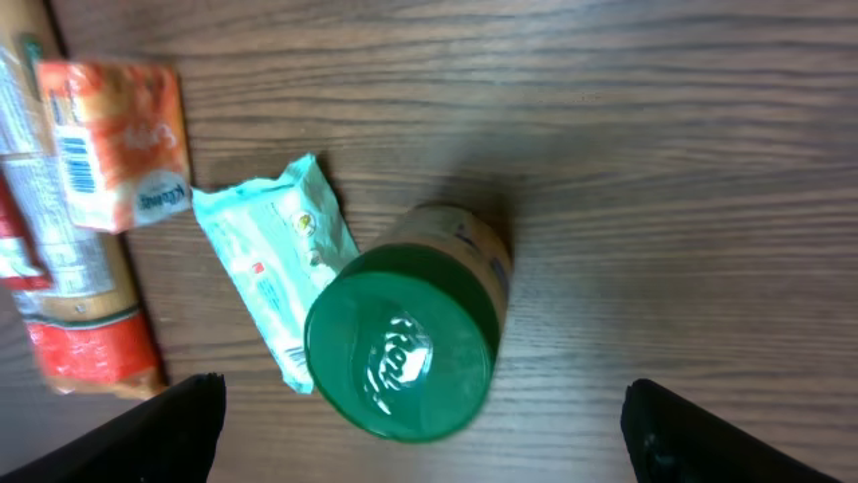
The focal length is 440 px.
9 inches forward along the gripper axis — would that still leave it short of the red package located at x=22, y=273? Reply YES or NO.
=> NO
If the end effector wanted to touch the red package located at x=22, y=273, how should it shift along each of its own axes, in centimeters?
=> 22.9 centimeters to the left, then 4.7 centimeters down, then 14.1 centimeters forward
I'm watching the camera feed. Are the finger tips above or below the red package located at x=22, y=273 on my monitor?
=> Below
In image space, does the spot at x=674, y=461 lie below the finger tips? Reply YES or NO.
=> YES
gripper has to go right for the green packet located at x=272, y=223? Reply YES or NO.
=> NO
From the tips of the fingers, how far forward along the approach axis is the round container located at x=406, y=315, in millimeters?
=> Approx. 41 millimeters
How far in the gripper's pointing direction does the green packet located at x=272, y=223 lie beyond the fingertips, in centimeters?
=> Approx. 11.6 centimeters
